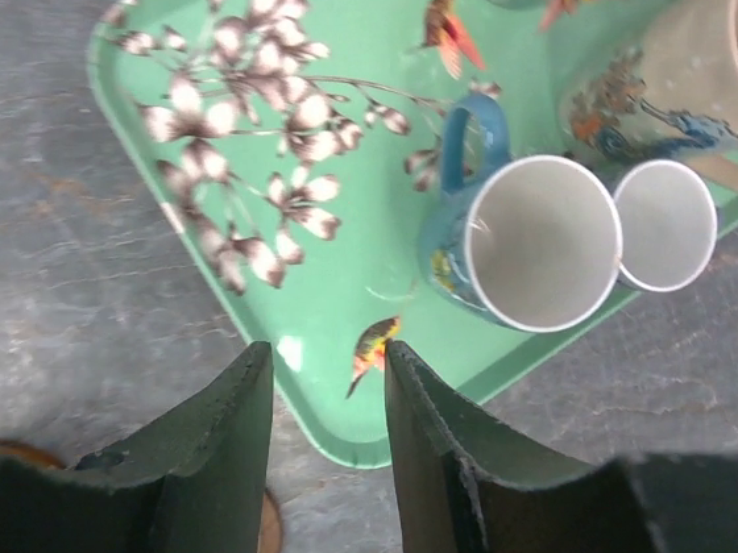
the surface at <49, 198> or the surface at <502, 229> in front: surface at <49, 198>
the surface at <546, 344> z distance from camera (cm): 38
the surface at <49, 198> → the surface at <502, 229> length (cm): 27
